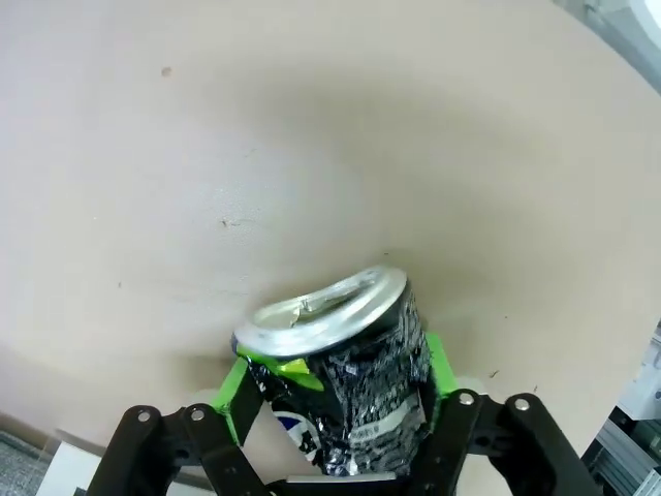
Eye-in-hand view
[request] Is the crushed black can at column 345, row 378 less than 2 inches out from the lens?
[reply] No.
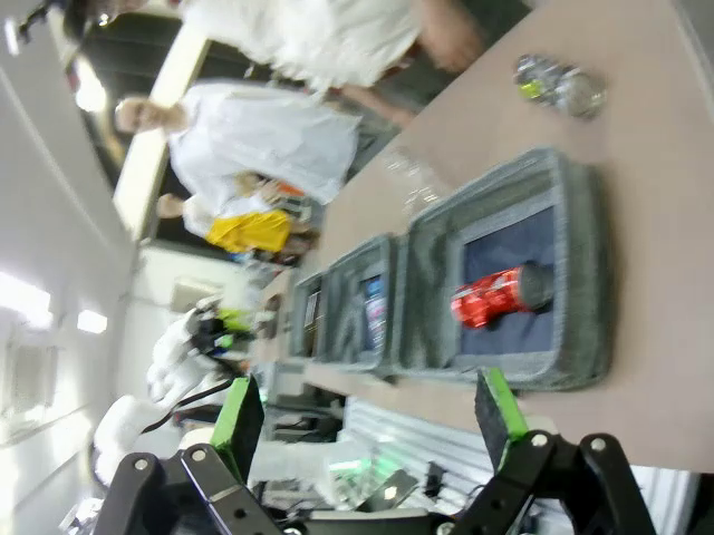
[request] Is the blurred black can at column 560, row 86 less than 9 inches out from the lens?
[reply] No.
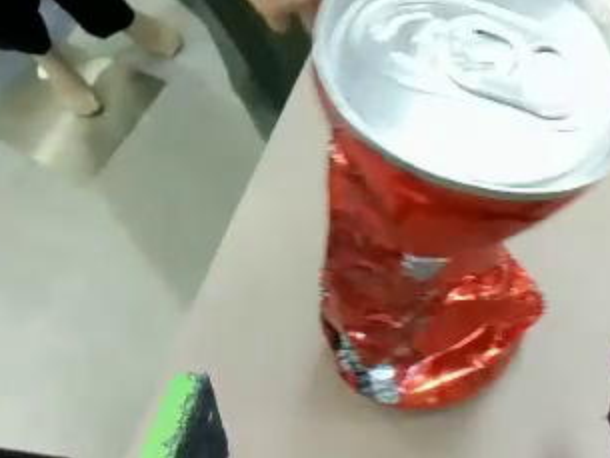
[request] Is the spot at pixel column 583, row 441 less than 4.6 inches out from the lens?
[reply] No.
